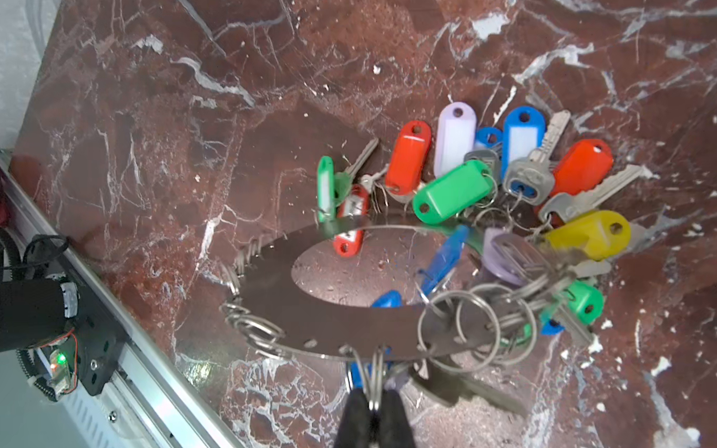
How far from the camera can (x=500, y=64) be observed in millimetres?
211

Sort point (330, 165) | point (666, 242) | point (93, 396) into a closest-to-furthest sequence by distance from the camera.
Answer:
1. point (666, 242)
2. point (330, 165)
3. point (93, 396)

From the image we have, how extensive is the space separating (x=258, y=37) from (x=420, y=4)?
14.5cm

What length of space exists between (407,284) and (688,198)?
0.15 metres

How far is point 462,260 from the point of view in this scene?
0.707 feet

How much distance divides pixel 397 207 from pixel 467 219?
4.8 cm

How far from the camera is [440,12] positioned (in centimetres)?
22.9

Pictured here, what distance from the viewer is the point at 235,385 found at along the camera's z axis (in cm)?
29.9

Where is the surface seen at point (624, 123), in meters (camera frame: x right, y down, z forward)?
(0.142, -0.050, 0.182)

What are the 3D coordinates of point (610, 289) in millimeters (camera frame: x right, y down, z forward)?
(132, 32, 183)

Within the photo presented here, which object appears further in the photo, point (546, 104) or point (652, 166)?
point (546, 104)

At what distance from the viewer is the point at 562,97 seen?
19.5 centimetres

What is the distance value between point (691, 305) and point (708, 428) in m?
0.05

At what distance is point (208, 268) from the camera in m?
0.32

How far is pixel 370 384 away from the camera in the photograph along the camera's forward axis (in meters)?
0.09

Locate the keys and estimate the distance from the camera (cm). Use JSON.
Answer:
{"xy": [457, 190], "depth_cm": 20.2}

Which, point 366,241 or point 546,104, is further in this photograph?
point 366,241

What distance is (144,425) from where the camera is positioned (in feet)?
1.14

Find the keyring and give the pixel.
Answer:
(270, 290)
